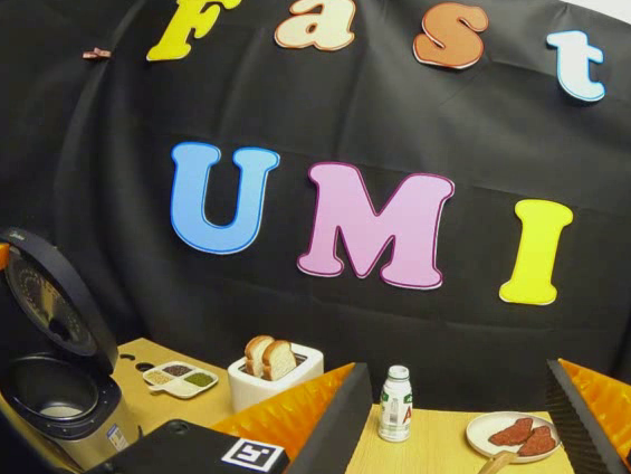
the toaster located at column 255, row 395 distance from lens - 59.3 cm
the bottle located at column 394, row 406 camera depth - 59.9 cm
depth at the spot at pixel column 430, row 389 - 84.7 cm
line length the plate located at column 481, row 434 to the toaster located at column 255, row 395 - 46.0 cm
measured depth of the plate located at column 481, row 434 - 58.7 cm
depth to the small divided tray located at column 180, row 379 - 78.0 cm
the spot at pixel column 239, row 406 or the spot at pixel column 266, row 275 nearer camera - The spot at pixel column 239, row 406
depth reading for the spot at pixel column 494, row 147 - 80.7 cm
